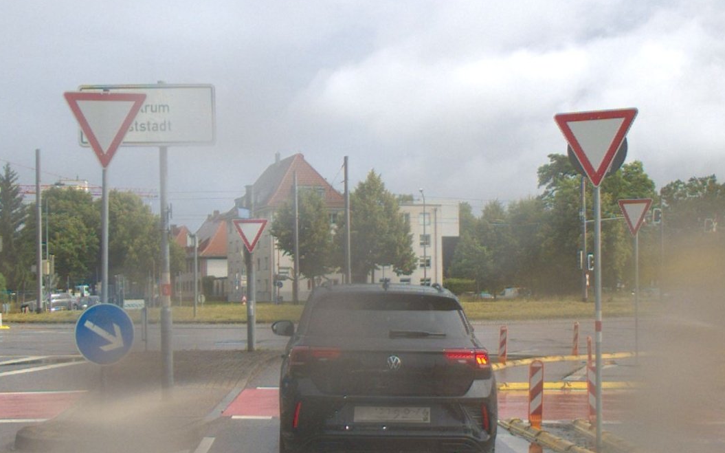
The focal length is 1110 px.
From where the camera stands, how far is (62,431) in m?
10.6

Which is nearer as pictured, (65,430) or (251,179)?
(65,430)

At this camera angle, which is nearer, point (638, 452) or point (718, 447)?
point (638, 452)

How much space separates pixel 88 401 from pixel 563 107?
7.98m

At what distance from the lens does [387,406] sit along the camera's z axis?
8301 mm

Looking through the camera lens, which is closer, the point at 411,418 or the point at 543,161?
the point at 411,418

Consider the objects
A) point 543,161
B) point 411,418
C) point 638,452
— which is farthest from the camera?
point 543,161

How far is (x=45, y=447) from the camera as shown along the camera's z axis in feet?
34.2

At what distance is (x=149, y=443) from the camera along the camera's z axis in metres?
10.5

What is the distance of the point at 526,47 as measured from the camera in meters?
11.3

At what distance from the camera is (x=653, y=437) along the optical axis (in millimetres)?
11294

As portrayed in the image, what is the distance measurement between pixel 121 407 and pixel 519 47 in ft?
22.7

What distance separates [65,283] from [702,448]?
6.74 m

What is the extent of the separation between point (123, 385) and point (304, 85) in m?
5.70

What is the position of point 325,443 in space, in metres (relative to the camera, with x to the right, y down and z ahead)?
(-0.28, 1.55, 8.27)

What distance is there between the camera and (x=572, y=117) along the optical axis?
37.3ft

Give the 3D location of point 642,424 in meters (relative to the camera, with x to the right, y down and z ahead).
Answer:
(2.94, 1.98, 11.65)

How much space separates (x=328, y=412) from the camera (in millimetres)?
8306

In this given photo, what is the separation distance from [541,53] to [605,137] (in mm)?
1027

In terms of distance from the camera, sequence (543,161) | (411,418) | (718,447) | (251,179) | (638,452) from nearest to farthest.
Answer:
1. (411,418)
2. (638,452)
3. (718,447)
4. (543,161)
5. (251,179)

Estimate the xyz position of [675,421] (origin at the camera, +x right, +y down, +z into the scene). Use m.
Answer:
(3.76, 2.22, 13.32)

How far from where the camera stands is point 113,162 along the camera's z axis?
1114 centimetres

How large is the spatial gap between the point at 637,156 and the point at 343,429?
16.2 ft
